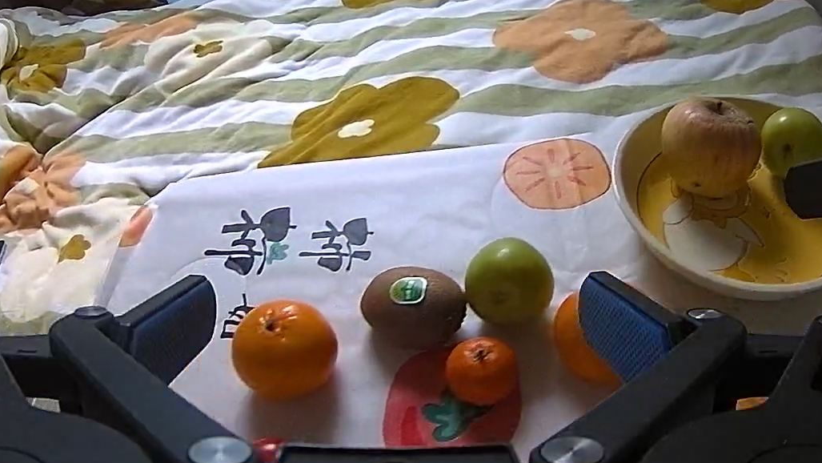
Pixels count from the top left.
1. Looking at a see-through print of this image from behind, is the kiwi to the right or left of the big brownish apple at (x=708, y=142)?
Right
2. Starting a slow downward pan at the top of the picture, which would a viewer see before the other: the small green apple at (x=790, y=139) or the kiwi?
The small green apple
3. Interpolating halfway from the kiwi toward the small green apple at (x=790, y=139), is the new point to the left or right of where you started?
Right
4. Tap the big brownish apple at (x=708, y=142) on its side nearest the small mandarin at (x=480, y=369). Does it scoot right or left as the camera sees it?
Right
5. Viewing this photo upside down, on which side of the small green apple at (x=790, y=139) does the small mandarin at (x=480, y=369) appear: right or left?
Right
